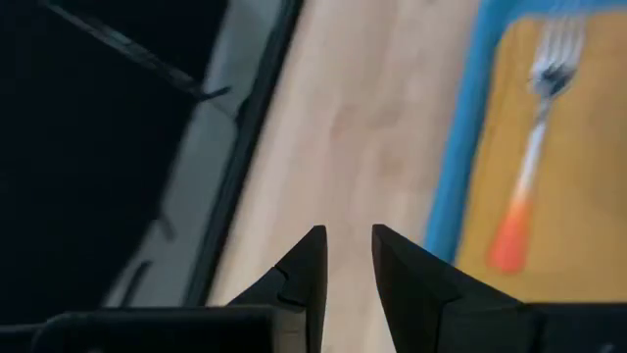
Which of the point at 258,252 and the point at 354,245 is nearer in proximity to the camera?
the point at 354,245

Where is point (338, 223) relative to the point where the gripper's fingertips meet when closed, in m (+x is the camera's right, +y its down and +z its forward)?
(0.012, 0.024, 0.205)

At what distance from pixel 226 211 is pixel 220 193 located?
2.6cm

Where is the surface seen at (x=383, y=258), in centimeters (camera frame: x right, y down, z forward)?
(1.9, 2.2, 9.0)

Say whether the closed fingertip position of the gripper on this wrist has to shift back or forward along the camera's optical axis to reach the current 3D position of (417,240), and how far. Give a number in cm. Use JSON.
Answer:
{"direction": "forward", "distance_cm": 15.7}

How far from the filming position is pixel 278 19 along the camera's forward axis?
0.470 metres

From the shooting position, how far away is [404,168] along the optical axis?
0.297 m

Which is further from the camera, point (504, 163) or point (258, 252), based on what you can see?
point (258, 252)

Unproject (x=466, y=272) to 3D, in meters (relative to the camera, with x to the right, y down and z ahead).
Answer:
(0.106, 0.065, 0.222)

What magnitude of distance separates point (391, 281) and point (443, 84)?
0.878ft

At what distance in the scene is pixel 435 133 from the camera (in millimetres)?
291

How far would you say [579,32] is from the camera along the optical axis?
0.235 metres

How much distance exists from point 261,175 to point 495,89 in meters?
0.270

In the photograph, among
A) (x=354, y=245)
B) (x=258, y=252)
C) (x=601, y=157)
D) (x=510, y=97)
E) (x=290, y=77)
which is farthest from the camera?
(x=290, y=77)

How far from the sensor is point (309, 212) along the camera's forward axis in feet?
1.115

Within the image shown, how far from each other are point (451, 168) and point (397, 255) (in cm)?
19.2

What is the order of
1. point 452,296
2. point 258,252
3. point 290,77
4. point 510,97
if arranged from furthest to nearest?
1. point 290,77
2. point 258,252
3. point 510,97
4. point 452,296

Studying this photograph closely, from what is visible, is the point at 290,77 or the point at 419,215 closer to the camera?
the point at 419,215

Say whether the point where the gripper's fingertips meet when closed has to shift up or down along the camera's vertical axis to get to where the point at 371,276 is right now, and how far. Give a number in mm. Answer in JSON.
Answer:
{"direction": "down", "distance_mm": 66}

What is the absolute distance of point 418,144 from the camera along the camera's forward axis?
11.69 inches

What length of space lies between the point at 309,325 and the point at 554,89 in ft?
0.880

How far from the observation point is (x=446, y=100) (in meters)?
0.295

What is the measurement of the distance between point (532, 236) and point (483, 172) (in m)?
0.056

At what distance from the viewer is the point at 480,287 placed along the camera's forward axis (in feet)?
0.209

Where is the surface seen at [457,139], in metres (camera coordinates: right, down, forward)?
(0.113, -0.032, 0.254)

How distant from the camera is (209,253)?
0.382 m

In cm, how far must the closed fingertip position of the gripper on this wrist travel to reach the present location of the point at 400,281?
3.4
